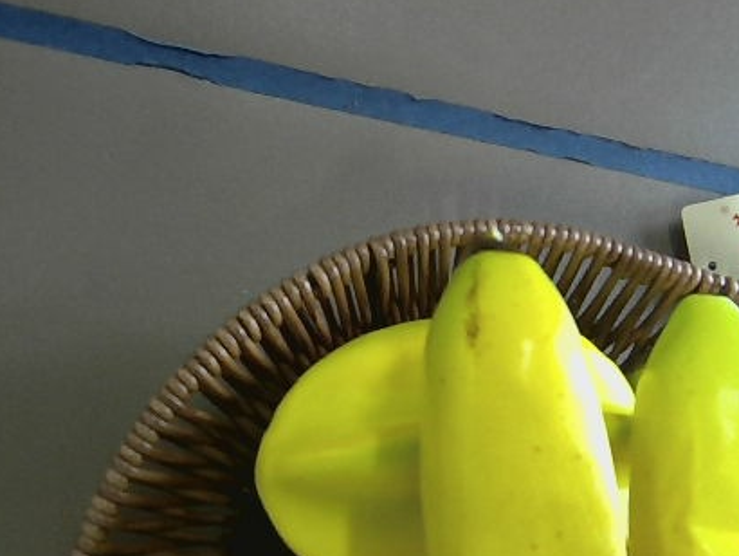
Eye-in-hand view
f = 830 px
### i need the depth for the ribbed yellow fruit seen at (336, 481)
0.187 metres

### Work out how far pixel (381, 428) is from the camera's viewpoint.
0.188 metres

### Looking at this photo, what's the depth of pixel (372, 105)?
0.263 metres

